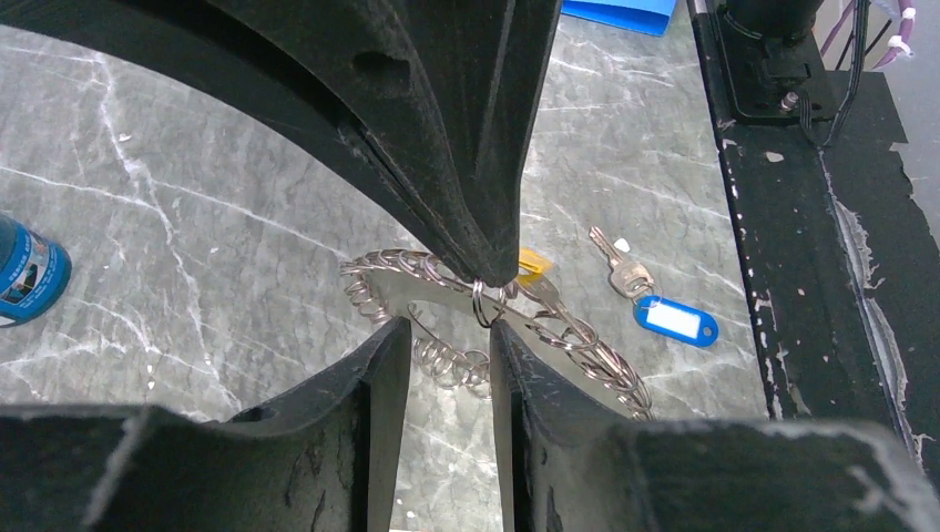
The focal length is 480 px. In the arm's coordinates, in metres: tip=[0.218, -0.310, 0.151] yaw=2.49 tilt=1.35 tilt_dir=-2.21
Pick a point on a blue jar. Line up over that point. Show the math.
Blue jar: at (33, 257)
Where the gripper would land: (449, 325)
Error right in the image ~ -0.279 m
Error up in the image ~ 0.087 m
Image right, in the arm's axes = (cos(yaw), sin(yaw)) = (cos(2.49), sin(2.49)) = (-0.795, 0.606)
Image up, in the arm's axes = (-sin(yaw), cos(yaw)) = (-0.606, -0.795)
Move = error right * image right + error up * image up = -0.279 * (-0.795, 0.606) + 0.087 * (-0.606, -0.795) = (0.169, -0.238) m
Target = tip + move = (0.218, -0.310) + (0.169, -0.238) = (0.387, -0.548) m
Distance to move = sqrt(0.169**2 + (-0.238)**2) = 0.292 m
Lined up to begin with (within 0.02 m)? 0.292 >= 0.02, so no
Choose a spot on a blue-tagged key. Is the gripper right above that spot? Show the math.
Blue-tagged key: at (671, 318)
Where the gripper would land: (449, 325)
Error right in the image ~ 0.115 m
Error up in the image ~ 0.050 m
Image right, in the arm's axes = (cos(yaw), sin(yaw)) = (cos(2.49), sin(2.49)) = (-0.795, 0.606)
Image up, in the arm's axes = (-sin(yaw), cos(yaw)) = (-0.606, -0.795)
Move = error right * image right + error up * image up = 0.115 * (-0.795, 0.606) + 0.050 * (-0.606, -0.795) = (-0.122, 0.030) m
Target = tip + move = (0.218, -0.310) + (-0.122, 0.030) = (0.096, -0.280) m
Distance to move = sqrt((-0.122)**2 + 0.030**2) = 0.126 m
Lined up (within 0.02 m)? 0.126 >= 0.02, so no
